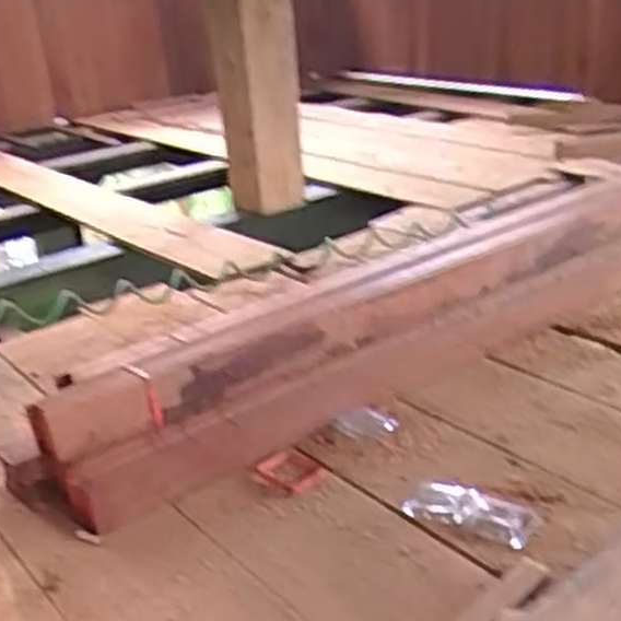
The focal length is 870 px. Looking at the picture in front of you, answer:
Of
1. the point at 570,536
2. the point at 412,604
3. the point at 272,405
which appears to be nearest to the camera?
the point at 412,604

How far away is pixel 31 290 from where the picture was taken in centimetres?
196.2

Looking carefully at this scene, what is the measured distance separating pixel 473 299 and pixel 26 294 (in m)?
1.047

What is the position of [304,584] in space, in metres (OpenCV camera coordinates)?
(-0.007, 0.291, 0.891)

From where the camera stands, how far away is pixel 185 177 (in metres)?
2.882

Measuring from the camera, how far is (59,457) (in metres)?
1.021

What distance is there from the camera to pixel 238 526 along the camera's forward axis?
3.327ft

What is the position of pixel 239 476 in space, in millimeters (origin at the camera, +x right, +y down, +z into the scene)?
(-89, 209, 1075)

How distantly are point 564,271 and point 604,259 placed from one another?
4.64 inches

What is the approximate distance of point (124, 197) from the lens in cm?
256.0

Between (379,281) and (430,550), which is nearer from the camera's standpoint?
(430,550)

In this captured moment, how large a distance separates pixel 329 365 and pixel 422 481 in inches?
10.30

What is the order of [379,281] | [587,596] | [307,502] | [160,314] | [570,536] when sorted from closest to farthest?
[587,596] → [570,536] → [307,502] → [379,281] → [160,314]

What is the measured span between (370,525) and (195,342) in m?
0.369

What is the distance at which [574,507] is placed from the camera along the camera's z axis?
3.264 feet

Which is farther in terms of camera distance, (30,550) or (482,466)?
(482,466)

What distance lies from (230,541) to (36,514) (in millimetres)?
257

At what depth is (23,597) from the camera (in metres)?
0.909

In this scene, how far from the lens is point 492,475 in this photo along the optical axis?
1.063m

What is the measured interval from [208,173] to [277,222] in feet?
1.692

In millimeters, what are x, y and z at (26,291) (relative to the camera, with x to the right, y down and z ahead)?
(-628, -37, 1957)

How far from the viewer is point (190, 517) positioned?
1032 millimetres

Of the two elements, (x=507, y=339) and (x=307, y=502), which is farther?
(x=507, y=339)
